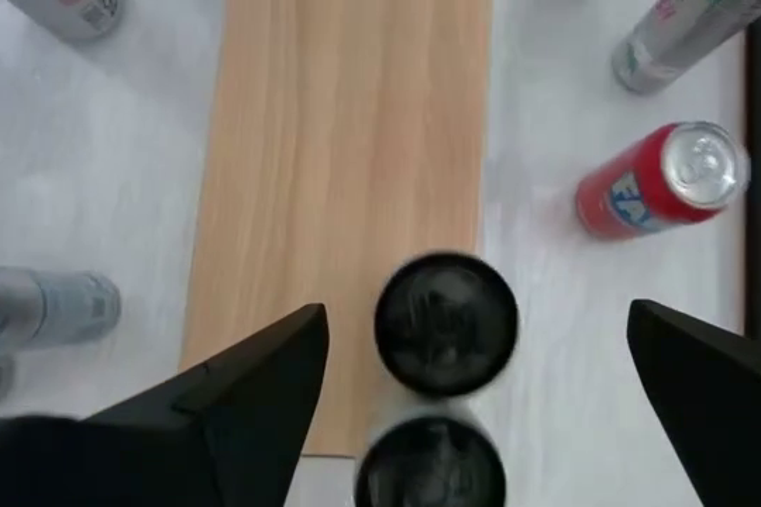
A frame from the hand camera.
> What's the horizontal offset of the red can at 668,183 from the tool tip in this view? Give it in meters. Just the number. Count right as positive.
0.127
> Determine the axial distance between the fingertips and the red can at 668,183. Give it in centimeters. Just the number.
17.3
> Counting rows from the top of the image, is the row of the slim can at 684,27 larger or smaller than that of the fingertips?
smaller
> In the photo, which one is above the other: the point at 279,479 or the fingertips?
the fingertips
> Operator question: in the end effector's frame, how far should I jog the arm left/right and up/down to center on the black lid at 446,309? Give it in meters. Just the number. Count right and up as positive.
[-0.007, -0.023]
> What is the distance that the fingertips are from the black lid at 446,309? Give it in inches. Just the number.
2.4
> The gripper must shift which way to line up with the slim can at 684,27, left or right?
right
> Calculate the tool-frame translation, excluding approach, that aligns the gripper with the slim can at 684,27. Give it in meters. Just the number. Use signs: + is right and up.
[0.164, 0.092]
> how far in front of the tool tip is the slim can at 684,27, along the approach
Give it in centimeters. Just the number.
26.2
